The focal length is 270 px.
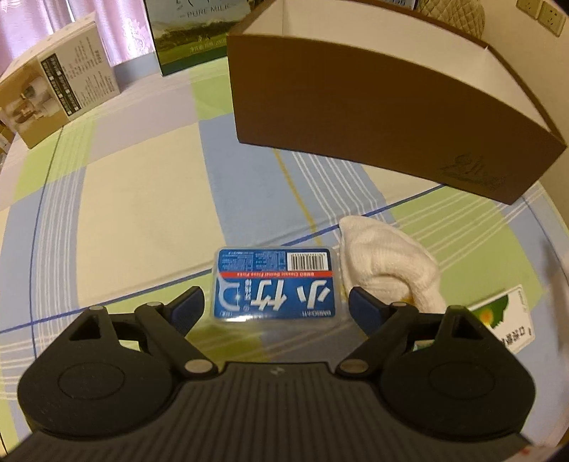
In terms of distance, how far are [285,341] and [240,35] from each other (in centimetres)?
22.2

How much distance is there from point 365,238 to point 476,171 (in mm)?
161

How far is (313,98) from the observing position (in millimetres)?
196

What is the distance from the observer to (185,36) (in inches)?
11.57

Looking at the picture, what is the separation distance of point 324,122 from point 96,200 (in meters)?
0.235

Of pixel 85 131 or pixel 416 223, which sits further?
pixel 85 131

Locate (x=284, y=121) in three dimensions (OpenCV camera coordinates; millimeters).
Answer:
(6, -94, 224)

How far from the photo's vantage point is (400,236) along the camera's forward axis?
185 millimetres

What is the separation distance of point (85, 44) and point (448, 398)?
445 mm

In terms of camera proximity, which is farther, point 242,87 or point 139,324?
point 242,87

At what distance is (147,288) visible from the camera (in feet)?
0.616

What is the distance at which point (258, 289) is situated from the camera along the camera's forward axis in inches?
6.34

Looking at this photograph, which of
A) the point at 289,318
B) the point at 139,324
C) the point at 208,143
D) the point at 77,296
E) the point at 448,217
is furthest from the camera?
the point at 208,143

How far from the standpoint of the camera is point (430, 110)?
173mm

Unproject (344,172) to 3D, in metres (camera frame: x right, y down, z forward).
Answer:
(0.064, -0.052, 0.245)

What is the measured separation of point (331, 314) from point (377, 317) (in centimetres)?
5.4

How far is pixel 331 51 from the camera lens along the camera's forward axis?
15.5 centimetres

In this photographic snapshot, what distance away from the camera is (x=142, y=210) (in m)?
0.221

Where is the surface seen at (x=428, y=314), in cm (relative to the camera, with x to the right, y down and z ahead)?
(6.0, 3.5, 9.0)

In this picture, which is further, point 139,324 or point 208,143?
point 208,143

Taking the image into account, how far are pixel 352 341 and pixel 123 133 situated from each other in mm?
328

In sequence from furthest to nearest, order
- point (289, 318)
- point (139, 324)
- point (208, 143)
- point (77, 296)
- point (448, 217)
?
point (208, 143) > point (448, 217) > point (77, 296) > point (289, 318) > point (139, 324)

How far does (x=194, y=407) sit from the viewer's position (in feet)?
0.147
